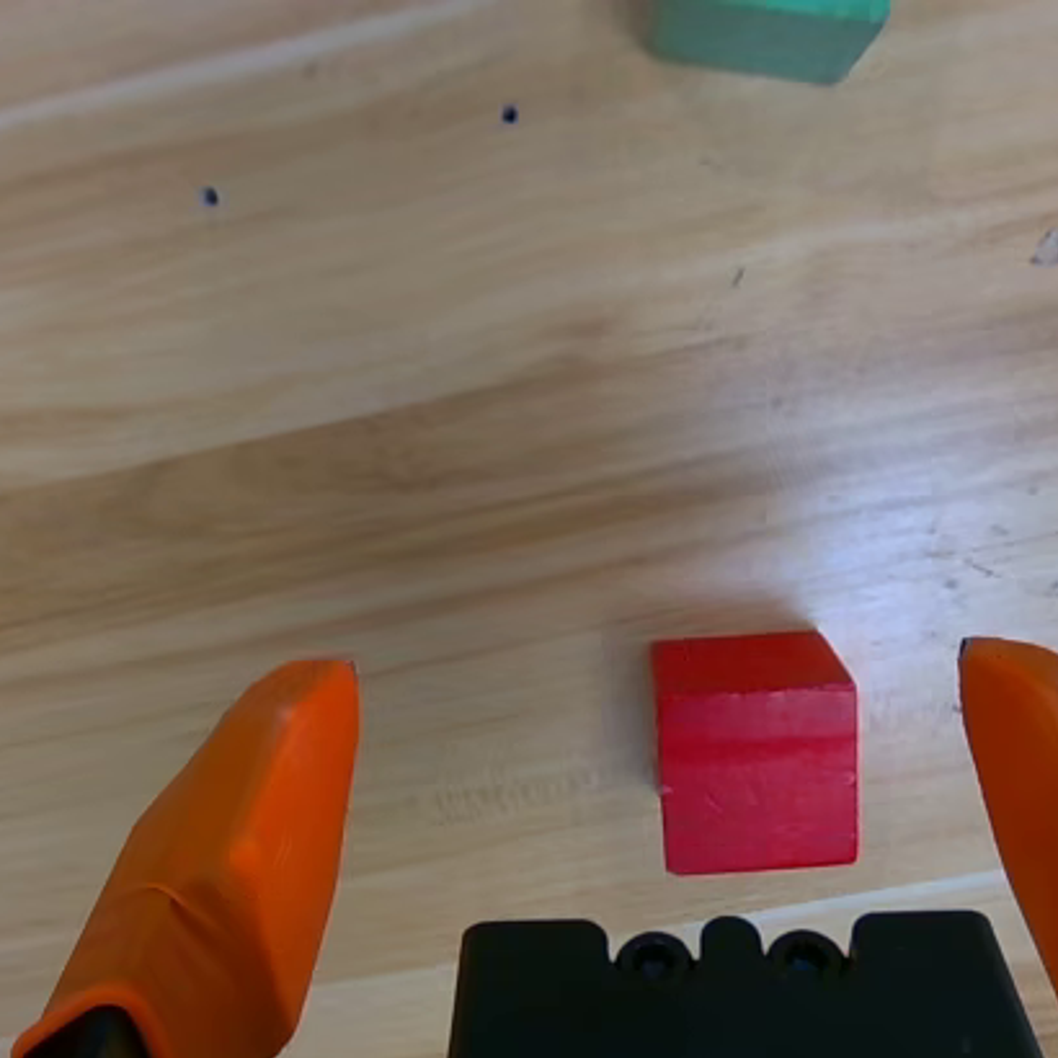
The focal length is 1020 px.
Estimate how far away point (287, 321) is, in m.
0.224
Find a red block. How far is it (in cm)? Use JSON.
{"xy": [759, 710], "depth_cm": 20.1}
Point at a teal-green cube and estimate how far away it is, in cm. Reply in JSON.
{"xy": [803, 39], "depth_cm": 18.4}
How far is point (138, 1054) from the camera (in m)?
0.082
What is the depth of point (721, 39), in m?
0.190
